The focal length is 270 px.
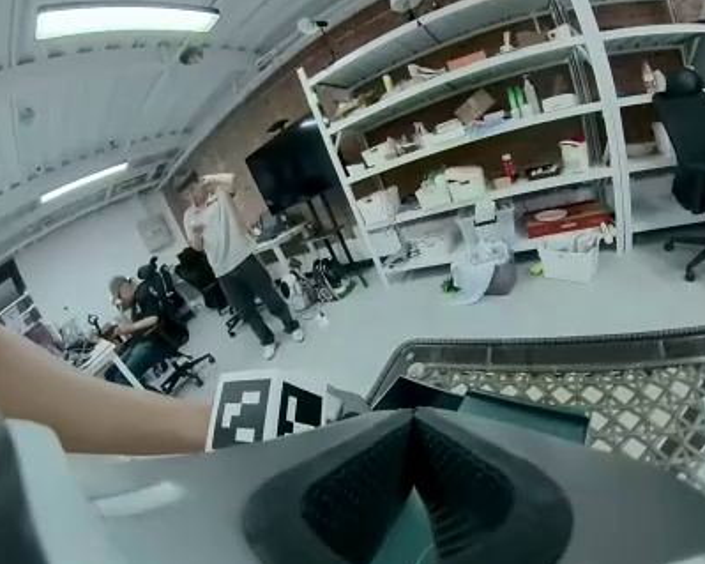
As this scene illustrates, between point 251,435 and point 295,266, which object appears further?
point 295,266

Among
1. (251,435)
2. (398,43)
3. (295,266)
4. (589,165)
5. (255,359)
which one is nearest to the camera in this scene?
(251,435)

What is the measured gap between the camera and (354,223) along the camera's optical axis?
2.989 meters

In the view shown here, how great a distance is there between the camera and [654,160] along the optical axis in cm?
90.8

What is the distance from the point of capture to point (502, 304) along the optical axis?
146.6 centimetres

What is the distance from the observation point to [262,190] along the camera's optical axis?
115.17 inches

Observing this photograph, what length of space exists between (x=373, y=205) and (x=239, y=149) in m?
2.466

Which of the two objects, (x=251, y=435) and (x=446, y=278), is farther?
(x=446, y=278)

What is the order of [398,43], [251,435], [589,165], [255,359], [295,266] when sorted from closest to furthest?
[251,435] → [589,165] → [398,43] → [255,359] → [295,266]

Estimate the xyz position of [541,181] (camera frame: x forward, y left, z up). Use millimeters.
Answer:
(1388, -1198, 673)

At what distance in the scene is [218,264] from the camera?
1968 millimetres

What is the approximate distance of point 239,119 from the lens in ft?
10.328

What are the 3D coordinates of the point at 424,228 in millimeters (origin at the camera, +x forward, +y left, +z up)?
(2524, -698, 526)

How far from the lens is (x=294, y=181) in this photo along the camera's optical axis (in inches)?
104.97

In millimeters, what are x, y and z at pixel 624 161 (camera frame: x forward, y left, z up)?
(1005, -1599, 757)

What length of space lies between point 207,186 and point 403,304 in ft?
5.580

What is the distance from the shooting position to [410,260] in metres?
2.192

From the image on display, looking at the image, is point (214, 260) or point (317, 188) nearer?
point (214, 260)

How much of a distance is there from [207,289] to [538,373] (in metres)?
3.460

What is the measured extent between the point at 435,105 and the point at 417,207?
944mm

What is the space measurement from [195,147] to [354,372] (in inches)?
164.80

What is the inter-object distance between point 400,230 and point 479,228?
1071mm

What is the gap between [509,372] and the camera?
0.366 m
